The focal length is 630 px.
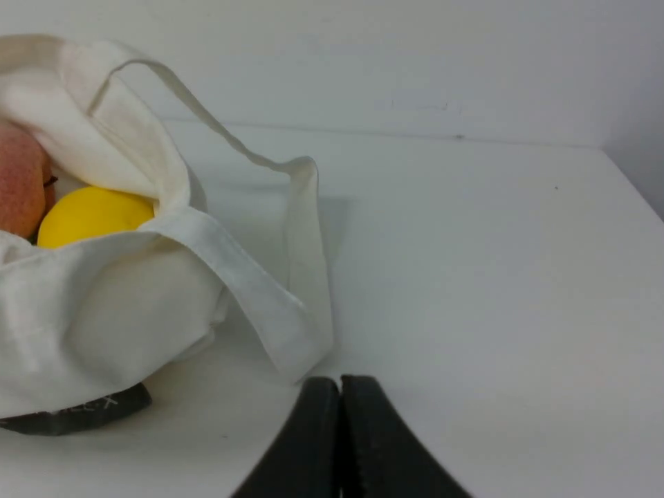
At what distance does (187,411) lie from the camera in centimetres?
31.0

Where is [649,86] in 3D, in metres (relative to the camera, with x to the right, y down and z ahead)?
(0.287, -0.148, 0.579)

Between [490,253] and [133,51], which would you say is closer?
[133,51]

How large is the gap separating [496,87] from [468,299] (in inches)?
10.14

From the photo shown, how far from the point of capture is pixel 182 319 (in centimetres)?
25.7

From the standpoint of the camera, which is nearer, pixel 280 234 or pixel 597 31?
pixel 280 234

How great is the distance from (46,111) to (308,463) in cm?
32.1

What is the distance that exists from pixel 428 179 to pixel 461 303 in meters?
0.165

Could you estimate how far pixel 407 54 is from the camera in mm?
554

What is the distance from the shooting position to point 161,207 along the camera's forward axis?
0.318m

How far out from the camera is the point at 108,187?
350 mm

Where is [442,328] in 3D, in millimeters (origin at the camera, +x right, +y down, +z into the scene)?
(66, 48, 377)

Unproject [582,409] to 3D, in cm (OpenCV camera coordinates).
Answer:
(13.1, 8.4, 33.1)

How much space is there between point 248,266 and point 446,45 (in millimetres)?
366

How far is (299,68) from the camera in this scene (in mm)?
558

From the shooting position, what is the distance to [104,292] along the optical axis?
0.232 meters

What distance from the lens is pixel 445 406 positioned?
12.80 inches

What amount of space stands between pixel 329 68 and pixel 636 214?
284mm

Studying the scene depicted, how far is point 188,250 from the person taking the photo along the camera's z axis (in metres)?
0.254

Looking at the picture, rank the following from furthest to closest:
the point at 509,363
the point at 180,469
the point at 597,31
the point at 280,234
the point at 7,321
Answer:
the point at 597,31, the point at 280,234, the point at 509,363, the point at 180,469, the point at 7,321

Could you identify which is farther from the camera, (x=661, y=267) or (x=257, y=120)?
(x=257, y=120)

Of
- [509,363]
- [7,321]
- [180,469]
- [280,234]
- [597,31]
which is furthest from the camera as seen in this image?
[597,31]
